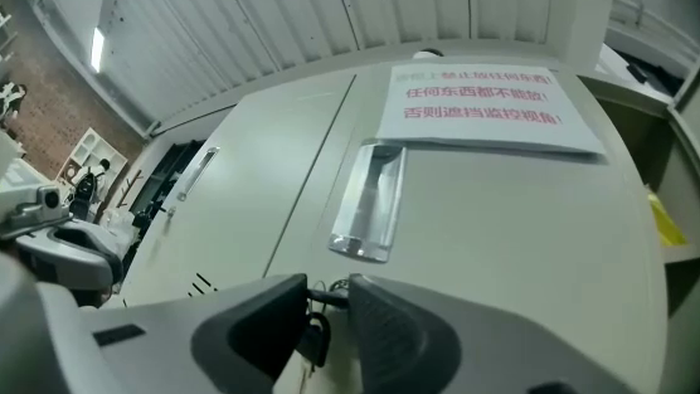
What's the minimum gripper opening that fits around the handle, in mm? 42 mm
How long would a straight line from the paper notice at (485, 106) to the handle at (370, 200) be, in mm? 146 mm
